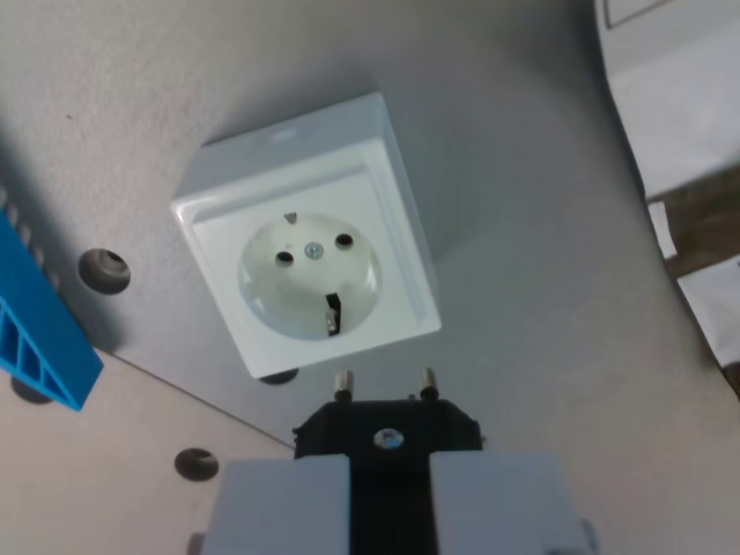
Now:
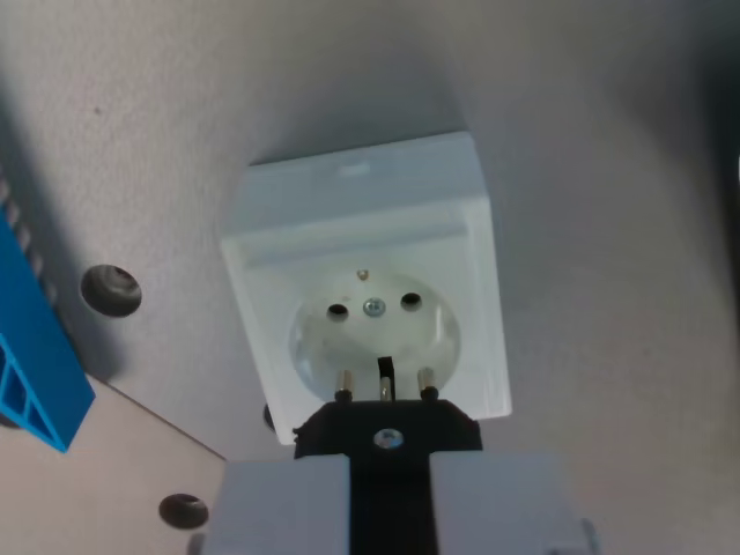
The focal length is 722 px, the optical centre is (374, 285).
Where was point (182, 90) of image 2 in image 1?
[135, 89]
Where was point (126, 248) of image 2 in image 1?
[110, 232]
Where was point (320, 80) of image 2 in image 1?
[248, 65]
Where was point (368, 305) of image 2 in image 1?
[309, 250]
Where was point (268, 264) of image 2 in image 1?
[211, 218]
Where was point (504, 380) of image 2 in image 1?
[427, 297]
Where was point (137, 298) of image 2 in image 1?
[127, 277]
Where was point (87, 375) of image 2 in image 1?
[94, 348]
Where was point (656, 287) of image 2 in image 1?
[572, 210]
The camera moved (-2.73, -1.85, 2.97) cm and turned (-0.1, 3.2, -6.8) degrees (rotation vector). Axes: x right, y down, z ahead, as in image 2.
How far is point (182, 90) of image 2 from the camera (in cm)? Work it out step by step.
Match in image 1: (135, 89)
Lens distortion: small
Corrected for the turn = (135, 89) rotated by (0.1, -3.2, 6.8) degrees = (115, 54)
Parallax in x = 115 - 182 = -67 px
Pixels from centre = 115 - 374 = -259 px
Depth = (focal length * move right - pixels from centre * move ahead) / parallax = (722 * (-2.73) - (-259) * 2.97) / (-67) = (-1971.06 - (-769.23)) / (-67) = -1201.83 / (-67) = 17.9 cm
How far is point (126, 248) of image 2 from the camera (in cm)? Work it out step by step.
Match in image 1: (110, 232)
Lens distortion: small
Corrected for the turn = (110, 232) rotated by (0.1, -3.2, 6.8) degrees = (72, 196)
Parallax in x = 72 - 126 = -54 px
Pixels from centre = 72 - 374 = -302 px
Depth = (focal length * move right - pixels from centre * move ahead) / parallax = (722 * (-2.73) - (-302) * 2.97) / (-54) = (-1971.06 - (-896.94)) / (-54) = -1074.12 / (-54) = 19.9 cm
